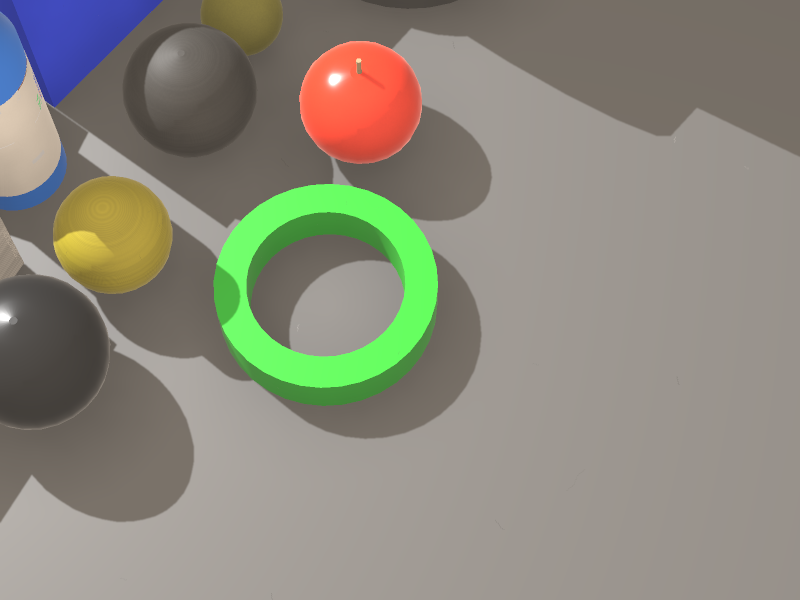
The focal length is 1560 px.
Say the depth of the spot at (59,177).
about 79 centimeters

How far does the camera sit from the ball at (189,89)?
about 74 centimeters

depth from camera for the spot at (183,148)
about 76 centimeters

